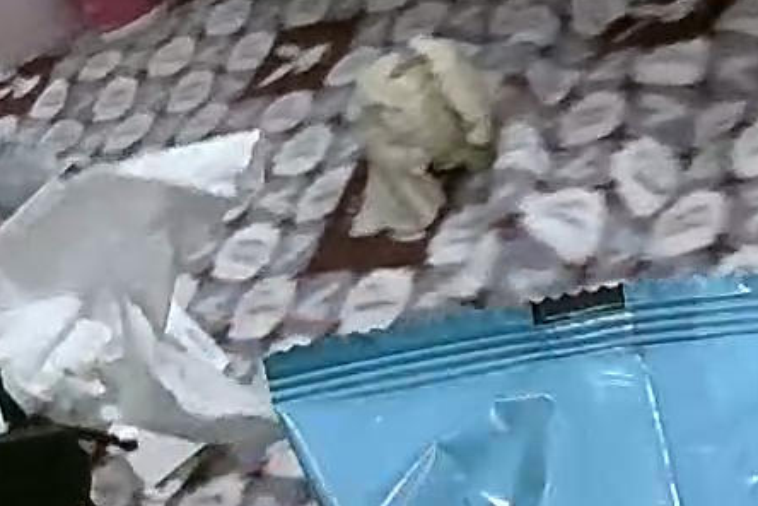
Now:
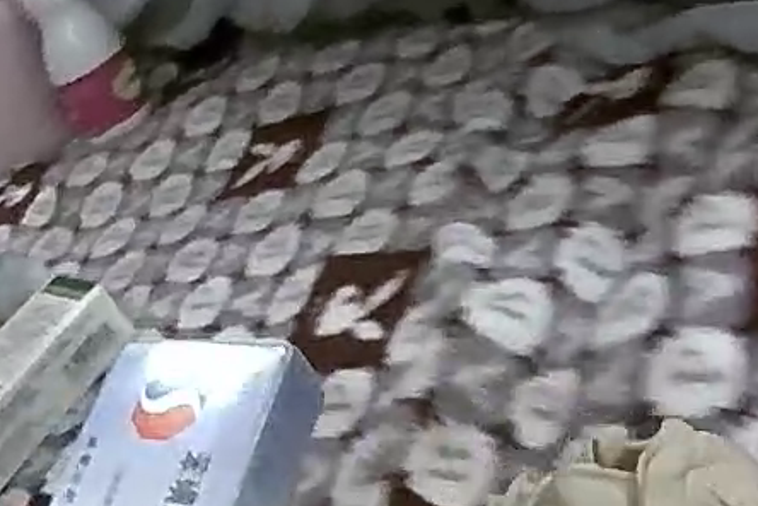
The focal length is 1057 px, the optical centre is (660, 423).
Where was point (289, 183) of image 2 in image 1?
[317, 85]
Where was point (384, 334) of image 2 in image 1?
[425, 236]
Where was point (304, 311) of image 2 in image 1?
[337, 211]
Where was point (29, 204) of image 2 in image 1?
[37, 96]
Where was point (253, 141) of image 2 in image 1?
[278, 42]
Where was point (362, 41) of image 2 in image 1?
out of view
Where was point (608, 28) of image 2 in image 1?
out of view
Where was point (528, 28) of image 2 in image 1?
out of view
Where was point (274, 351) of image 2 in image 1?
moved
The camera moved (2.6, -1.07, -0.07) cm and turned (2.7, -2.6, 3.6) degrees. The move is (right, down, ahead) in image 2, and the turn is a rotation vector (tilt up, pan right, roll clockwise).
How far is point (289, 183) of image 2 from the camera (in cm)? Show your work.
Same point in image 1: (317, 85)
Lens distortion: too large to triangulate
Estimated depth: about 43.3 cm
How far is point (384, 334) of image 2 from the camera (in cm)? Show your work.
Same point in image 1: (425, 236)
Lens distortion: small
Corrected for the turn = (425, 236) rotated by (-2.7, 2.6, -3.6) degrees = (467, 302)
Disparity in x = 467 - 384 = 83 px
Pixels from centre = 467 - 660 = -193 px
Depth = (focal length * move right - pixels from centre * move ahead) / disparity = (1057 * 2.6 - (-193) * (-0.07)) / 83 = (2748.2 - 13.51) / 83 = 2734.69 / 83 = 32.9 cm
